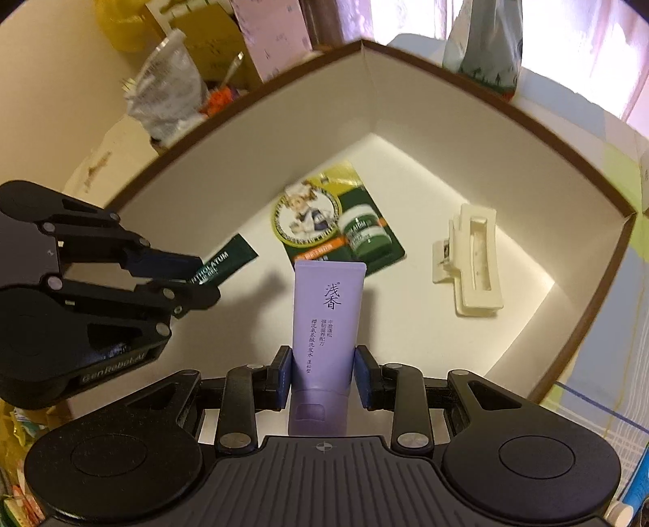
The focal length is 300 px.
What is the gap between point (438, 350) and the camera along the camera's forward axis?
0.210m

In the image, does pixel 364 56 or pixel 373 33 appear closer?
pixel 364 56

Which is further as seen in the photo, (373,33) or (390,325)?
(373,33)

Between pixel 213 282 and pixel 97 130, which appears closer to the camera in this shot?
pixel 213 282

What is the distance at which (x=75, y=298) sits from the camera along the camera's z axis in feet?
0.301

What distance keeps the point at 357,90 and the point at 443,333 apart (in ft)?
0.738

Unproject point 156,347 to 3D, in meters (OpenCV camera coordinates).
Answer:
(-0.071, 0.028, 0.115)

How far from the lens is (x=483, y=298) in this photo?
0.191 meters

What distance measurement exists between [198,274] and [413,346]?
15.9 centimetres

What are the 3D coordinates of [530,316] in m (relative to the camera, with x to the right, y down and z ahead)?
(0.168, 0.028, 0.202)

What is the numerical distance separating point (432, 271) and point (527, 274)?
0.086 metres

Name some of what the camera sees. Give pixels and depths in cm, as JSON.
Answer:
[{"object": "box", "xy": [478, 88], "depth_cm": 15.2}, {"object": "green tube", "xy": [221, 264], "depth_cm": 18.7}, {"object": "purple tube", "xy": [326, 316], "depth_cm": 13.7}]

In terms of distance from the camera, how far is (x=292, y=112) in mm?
220

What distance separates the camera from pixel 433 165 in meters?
0.254

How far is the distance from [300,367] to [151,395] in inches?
2.77

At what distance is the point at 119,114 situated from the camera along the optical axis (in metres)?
1.036

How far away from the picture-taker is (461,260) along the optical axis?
203mm

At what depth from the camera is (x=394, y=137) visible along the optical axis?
0.273m
